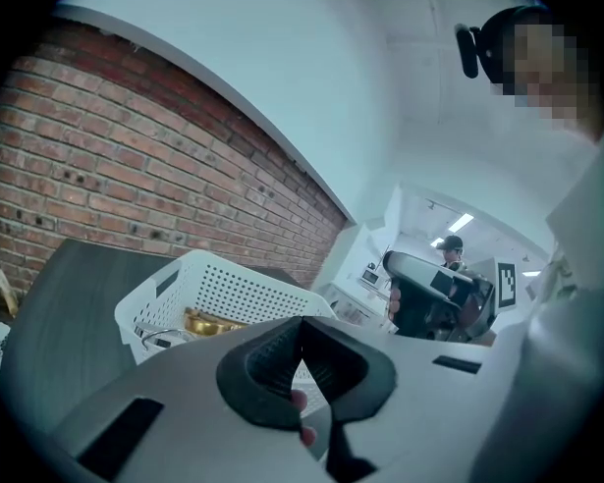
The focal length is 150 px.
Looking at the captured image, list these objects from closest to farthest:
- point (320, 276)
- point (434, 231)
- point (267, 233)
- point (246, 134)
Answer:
1. point (246, 134)
2. point (267, 233)
3. point (320, 276)
4. point (434, 231)

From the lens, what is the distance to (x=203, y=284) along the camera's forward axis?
31.7 centimetres

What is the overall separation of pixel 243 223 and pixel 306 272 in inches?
35.99

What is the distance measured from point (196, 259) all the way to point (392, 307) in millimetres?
389

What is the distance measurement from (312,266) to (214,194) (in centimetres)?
115.0

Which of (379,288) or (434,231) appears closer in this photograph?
(379,288)

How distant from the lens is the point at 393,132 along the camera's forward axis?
1.335 meters

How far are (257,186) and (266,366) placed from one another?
0.763 m

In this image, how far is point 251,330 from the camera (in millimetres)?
78

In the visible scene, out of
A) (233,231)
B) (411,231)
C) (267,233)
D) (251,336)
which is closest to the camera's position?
(251,336)

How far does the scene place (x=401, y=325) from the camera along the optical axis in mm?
174

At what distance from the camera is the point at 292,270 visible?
4.135 feet

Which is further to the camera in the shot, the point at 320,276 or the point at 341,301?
the point at 320,276

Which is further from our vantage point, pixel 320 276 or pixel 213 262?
pixel 320 276

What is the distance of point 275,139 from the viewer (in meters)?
0.602

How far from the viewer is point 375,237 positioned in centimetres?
248.8

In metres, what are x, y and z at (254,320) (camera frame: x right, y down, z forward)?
(-0.129, 0.218, 0.367)

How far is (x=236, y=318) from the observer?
352 millimetres

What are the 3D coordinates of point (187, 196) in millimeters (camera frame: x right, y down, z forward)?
(-455, -179, 489)

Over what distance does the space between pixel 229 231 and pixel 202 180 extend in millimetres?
276

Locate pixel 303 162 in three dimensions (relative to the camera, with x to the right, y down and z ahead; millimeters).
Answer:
(11, -416, 725)

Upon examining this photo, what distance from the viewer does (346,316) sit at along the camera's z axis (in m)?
1.359

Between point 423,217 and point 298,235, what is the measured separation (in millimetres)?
4010
